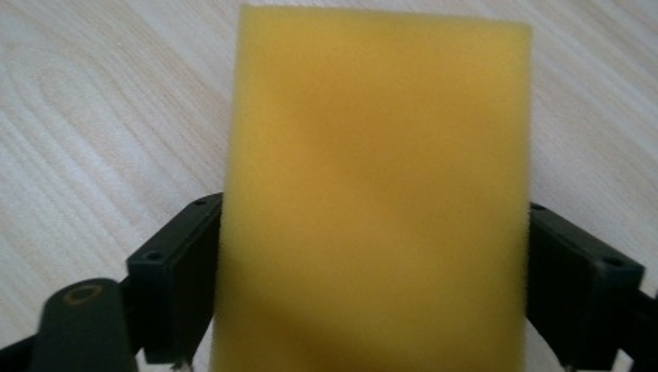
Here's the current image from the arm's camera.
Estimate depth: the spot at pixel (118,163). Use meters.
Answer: 0.104
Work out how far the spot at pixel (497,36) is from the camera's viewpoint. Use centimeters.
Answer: 7.4
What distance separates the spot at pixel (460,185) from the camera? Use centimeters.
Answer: 7.3
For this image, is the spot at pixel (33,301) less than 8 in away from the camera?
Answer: yep
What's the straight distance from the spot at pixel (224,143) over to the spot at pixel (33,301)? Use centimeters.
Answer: 7.3
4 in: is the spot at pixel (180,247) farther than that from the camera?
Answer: nope
